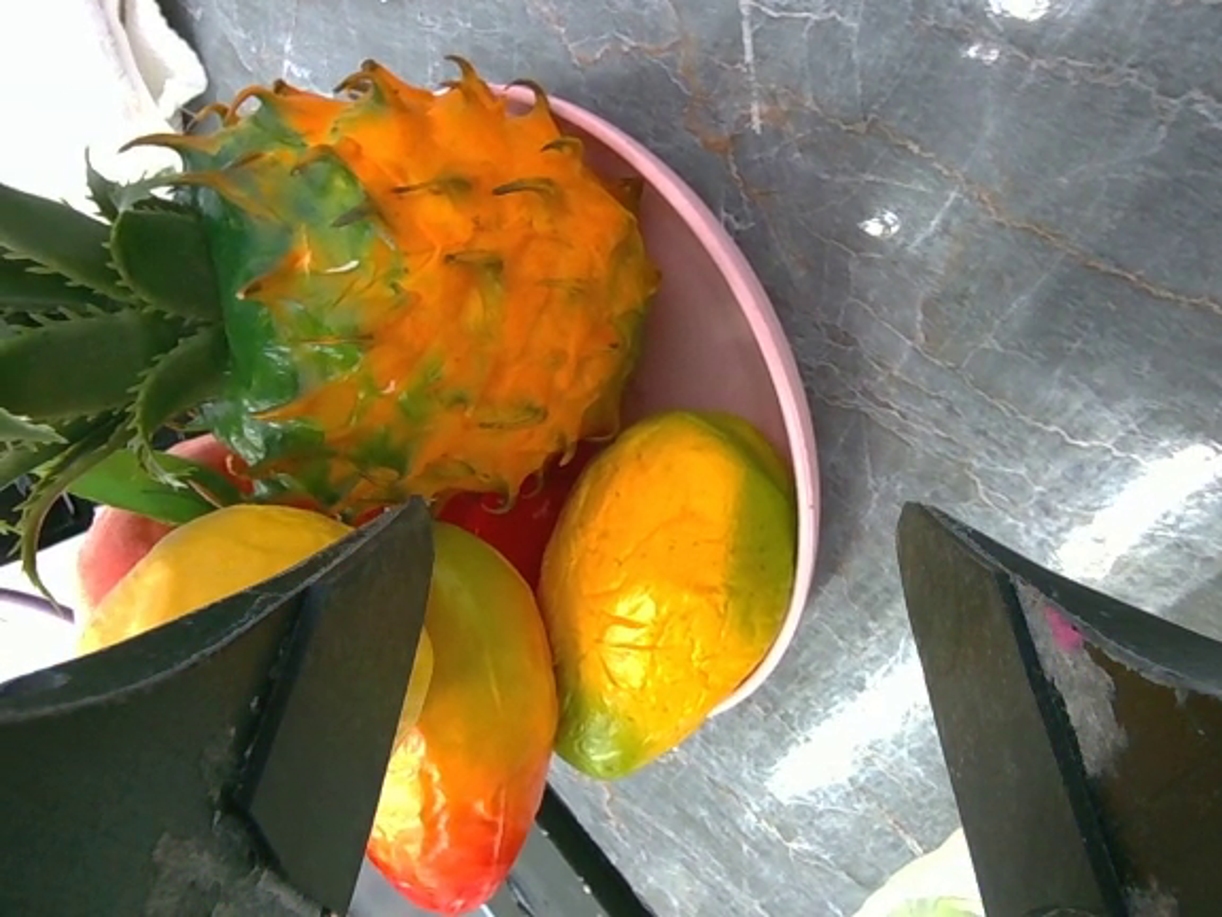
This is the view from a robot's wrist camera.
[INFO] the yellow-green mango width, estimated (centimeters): 6.2
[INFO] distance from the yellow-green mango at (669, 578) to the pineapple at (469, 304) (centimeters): 7.3
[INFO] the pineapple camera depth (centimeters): 16.0
